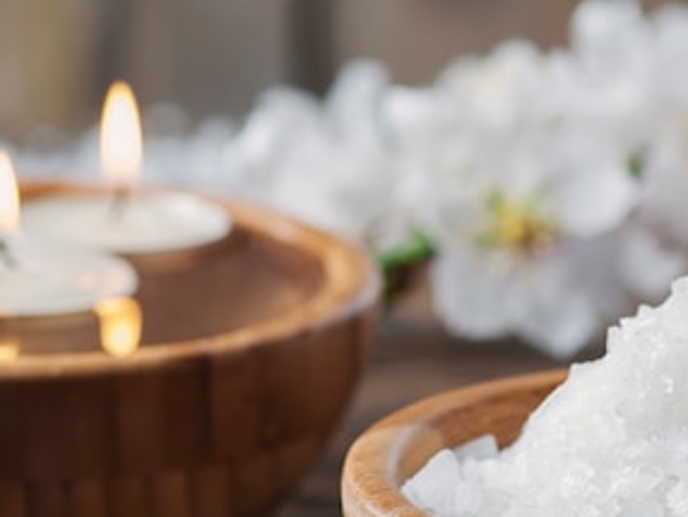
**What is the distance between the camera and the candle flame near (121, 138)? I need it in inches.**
24.1 in.

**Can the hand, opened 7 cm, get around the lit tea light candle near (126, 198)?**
Yes.

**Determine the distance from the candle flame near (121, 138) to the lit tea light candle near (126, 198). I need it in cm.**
1.1 cm.

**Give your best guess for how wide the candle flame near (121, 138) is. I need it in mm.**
8 mm.

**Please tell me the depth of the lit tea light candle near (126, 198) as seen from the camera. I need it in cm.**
61.4 cm.

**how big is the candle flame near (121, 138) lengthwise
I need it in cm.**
2.0 cm.

